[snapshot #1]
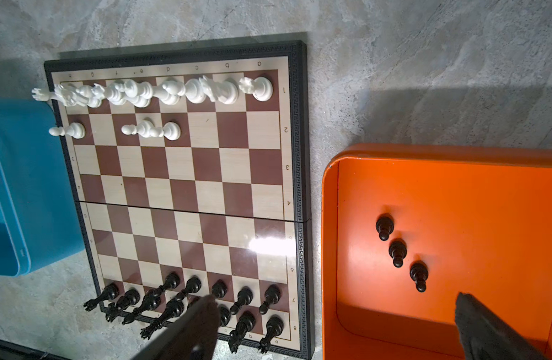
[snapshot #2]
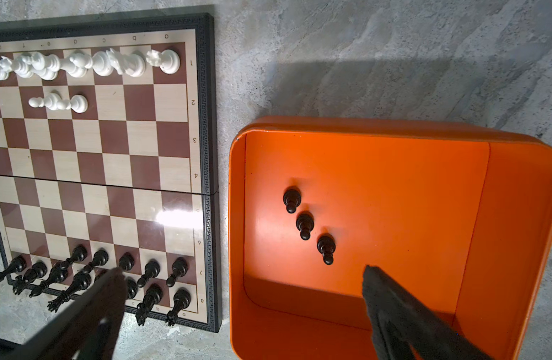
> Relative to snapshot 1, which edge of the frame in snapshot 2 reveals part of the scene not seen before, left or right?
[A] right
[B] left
[A]
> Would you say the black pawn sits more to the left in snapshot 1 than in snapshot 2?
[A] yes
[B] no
[B]
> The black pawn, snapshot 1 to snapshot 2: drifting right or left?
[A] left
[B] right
[A]
